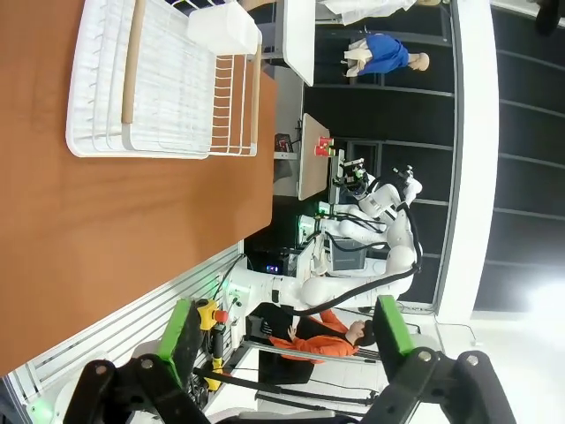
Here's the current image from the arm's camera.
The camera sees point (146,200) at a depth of 22.4 inches.
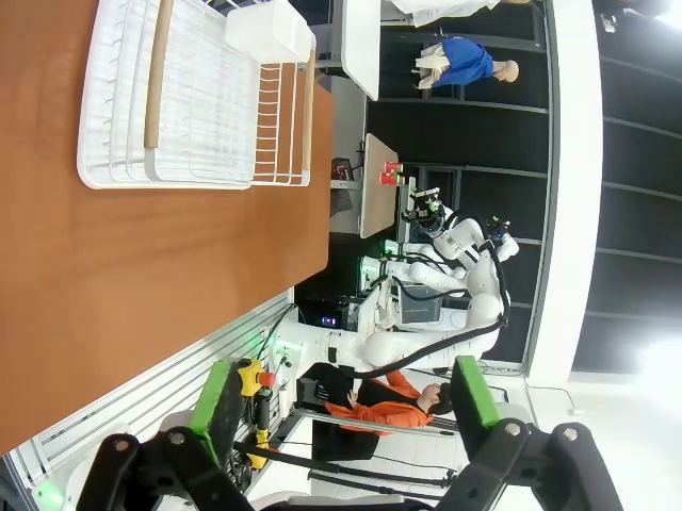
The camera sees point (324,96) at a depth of 44.8 inches.
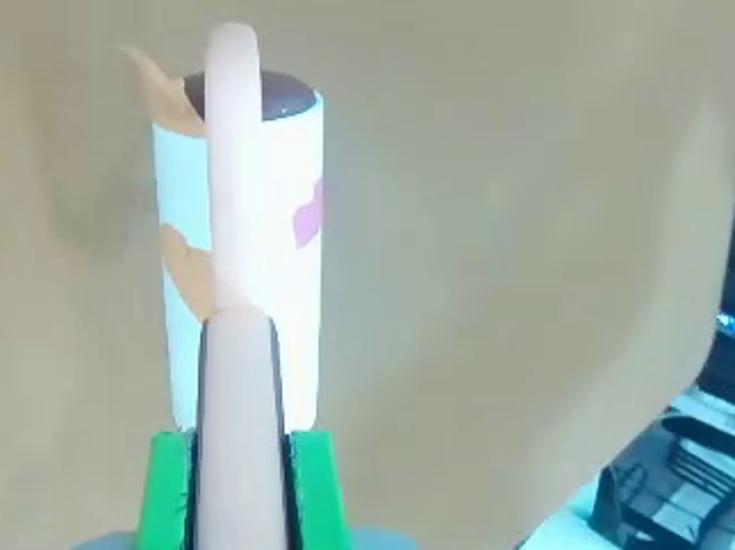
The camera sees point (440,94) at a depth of 16.1 inches.
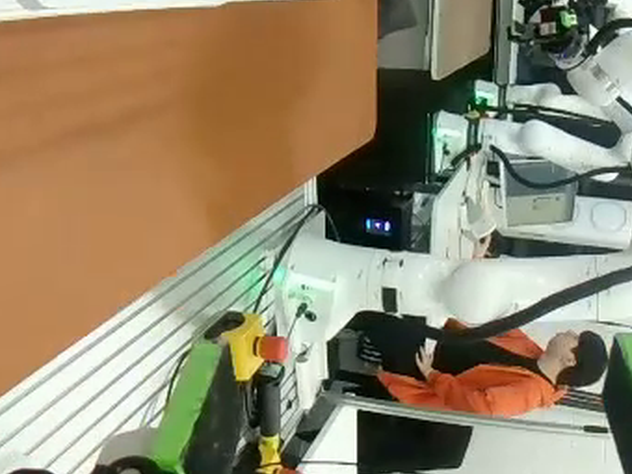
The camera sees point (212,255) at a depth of 36.5 inches.
